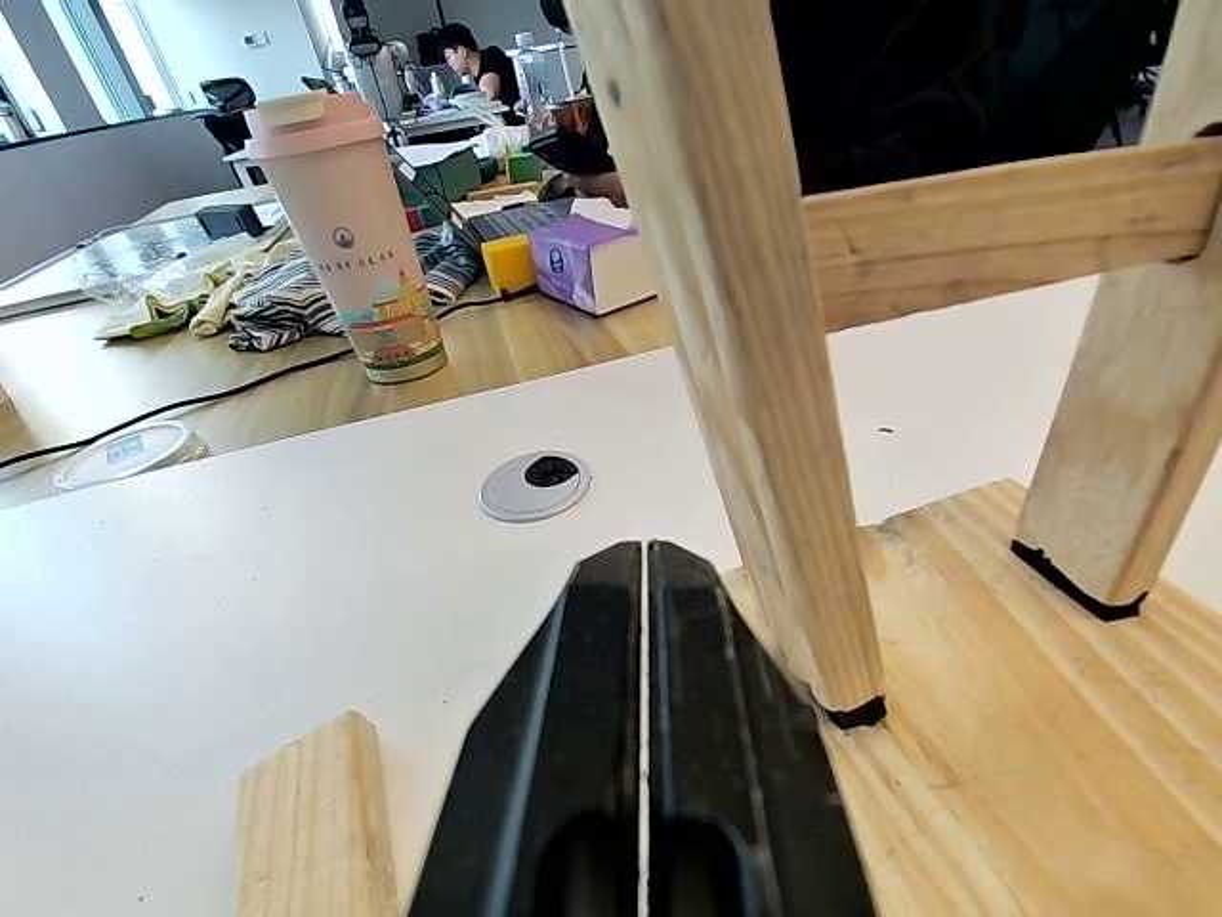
40 mm wide hole, the cup located at (354, 228) pass or not
Yes or no?
=> no
Quick one: depth of the cup located at (354, 228) in millimeters? Just the number.
=> 397
